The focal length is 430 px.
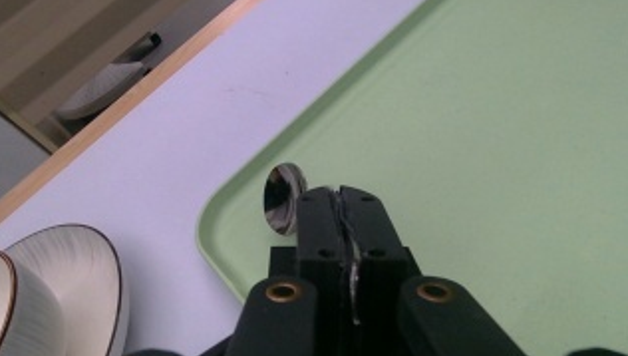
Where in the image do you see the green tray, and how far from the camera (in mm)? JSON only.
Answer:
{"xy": [563, 160], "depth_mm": 205}

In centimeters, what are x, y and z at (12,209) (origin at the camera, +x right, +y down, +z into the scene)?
(-30.5, 3.2, 41.7)

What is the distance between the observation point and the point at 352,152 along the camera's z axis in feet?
0.855

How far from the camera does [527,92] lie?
23.8cm

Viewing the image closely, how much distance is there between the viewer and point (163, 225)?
286mm

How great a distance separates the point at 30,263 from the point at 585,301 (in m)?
0.316

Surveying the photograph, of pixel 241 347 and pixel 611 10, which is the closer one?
pixel 241 347

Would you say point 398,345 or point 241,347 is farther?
point 398,345

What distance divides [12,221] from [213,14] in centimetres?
174.9

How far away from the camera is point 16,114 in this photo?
1183 millimetres

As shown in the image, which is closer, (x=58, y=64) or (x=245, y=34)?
(x=245, y=34)

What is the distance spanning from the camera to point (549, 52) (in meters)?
0.251

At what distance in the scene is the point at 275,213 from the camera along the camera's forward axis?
210mm

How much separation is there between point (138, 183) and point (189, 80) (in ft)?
0.396

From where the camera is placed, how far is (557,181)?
19.9cm

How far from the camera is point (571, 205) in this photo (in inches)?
7.47

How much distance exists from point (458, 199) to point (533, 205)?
0.106 ft

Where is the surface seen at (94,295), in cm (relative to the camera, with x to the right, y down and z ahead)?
(-13.6, 7.2, 25.5)

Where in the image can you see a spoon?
[283, 197]
